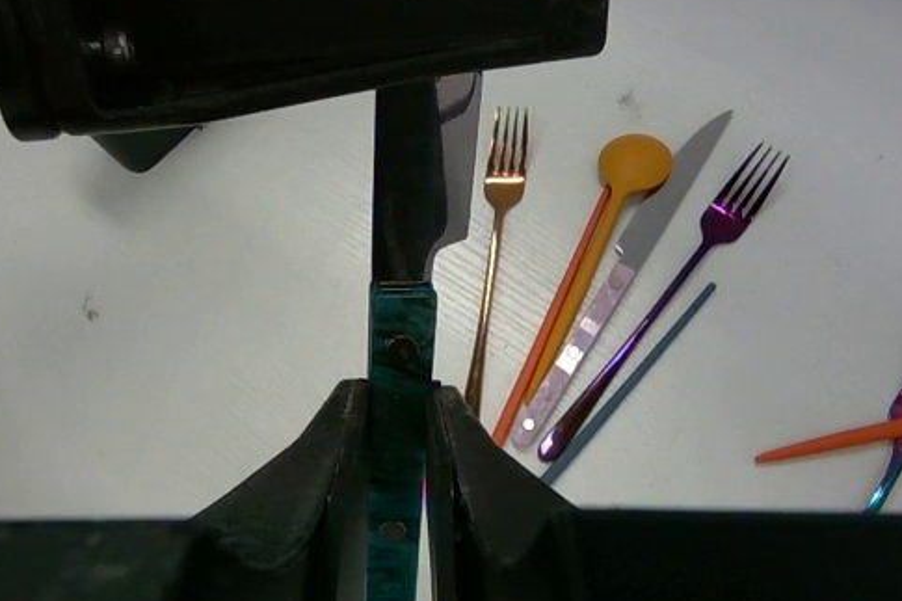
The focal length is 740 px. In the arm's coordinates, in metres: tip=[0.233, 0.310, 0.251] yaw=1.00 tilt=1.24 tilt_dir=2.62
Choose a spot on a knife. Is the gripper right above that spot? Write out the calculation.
Knife: pixel (404, 341)
Where the gripper would land: (397, 399)
Error right in the picture ~ 0.005 m
Error up in the picture ~ 0.005 m
Picture right, in the arm's axes = (cos(yaw), sin(yaw)) = (cos(1.00), sin(1.00)) = (0.540, 0.841)
Picture up, in the arm's axes = (-sin(yaw), cos(yaw)) = (-0.841, 0.540)
Move = error right * picture right + error up * picture up = 0.005 * (0.540, 0.841) + 0.005 * (-0.841, 0.540) = (-0.002, 0.007) m
Goal = tip + move = (0.233, 0.310) + (-0.002, 0.007) = (0.231, 0.317) m
Length of the move = sqrt((-0.002)**2 + 0.007**2) = 0.007 m
Lined up (within 0.02 m)? 0.007 < 0.02, so yes
